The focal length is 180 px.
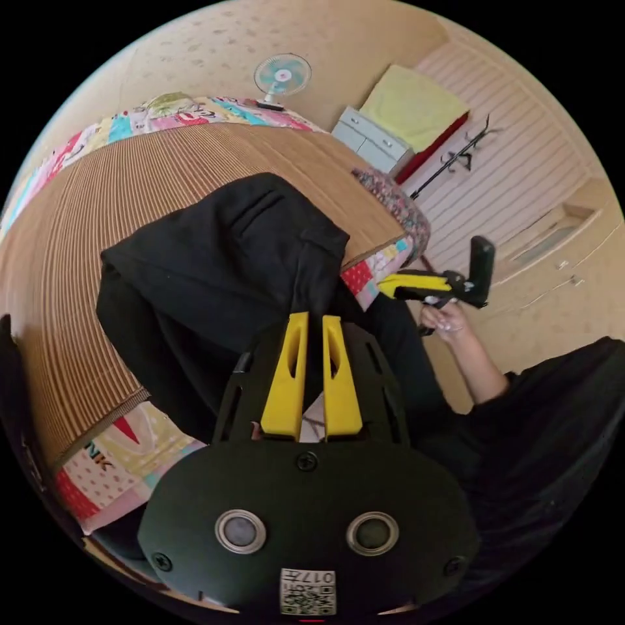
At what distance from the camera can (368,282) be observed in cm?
46.8

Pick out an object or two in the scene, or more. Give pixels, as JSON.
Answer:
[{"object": "black jeans", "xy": [215, 260]}, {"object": "bed", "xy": [97, 195]}]

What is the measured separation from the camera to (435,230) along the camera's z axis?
6.975 feet

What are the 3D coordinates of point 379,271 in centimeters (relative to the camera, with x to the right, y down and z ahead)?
(18.7, -13.9, 50.5)

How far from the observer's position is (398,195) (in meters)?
0.76

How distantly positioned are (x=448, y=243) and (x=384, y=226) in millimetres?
2347

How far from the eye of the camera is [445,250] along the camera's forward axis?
7.245 feet

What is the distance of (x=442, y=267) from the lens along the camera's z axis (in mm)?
2379

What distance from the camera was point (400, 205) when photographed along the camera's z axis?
0.74 m

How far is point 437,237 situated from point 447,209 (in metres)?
0.46

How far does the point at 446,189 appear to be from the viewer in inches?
65.35

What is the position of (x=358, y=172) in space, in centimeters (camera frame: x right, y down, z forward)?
(21.9, -74.3, 73.6)

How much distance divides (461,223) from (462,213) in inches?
5.57

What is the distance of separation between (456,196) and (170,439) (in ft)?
10.06

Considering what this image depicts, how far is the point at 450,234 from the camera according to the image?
202.1 cm
